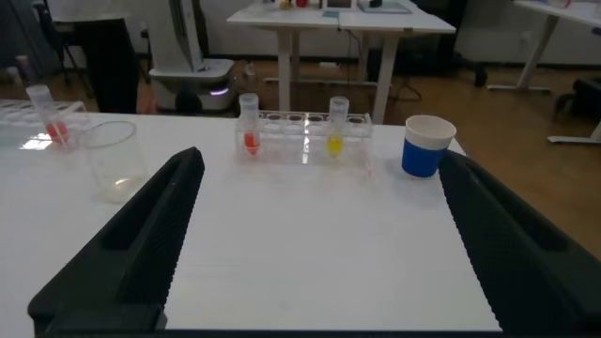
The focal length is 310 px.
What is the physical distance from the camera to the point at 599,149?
195.7cm

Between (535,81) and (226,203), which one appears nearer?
(226,203)

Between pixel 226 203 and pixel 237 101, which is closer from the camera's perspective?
pixel 226 203

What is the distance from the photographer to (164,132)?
656 millimetres

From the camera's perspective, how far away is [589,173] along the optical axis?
1.751m

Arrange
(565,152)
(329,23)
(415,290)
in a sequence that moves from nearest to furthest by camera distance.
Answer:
(415,290)
(329,23)
(565,152)

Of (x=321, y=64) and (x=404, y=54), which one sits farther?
(x=321, y=64)

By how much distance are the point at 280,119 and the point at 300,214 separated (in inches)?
7.50

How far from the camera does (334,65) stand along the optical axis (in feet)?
10.860

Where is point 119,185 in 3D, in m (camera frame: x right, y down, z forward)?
(-0.271, 0.020, 0.460)

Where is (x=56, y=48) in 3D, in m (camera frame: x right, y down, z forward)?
(-1.784, -0.915, 2.229)

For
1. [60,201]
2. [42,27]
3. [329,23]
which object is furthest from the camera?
[42,27]

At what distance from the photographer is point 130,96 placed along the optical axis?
5.624 ft

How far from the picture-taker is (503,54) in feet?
10.605

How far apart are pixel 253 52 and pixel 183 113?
1.516 m

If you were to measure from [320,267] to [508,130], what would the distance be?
2337 mm

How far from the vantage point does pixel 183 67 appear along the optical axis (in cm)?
217.0

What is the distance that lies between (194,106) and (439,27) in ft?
5.450

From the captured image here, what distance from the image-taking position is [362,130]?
0.536 meters

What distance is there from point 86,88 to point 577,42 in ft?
15.931

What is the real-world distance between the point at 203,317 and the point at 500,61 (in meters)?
3.968

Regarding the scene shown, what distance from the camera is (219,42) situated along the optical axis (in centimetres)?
339.9

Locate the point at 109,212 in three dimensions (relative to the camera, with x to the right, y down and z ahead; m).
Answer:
(-0.288, 0.062, 0.462)
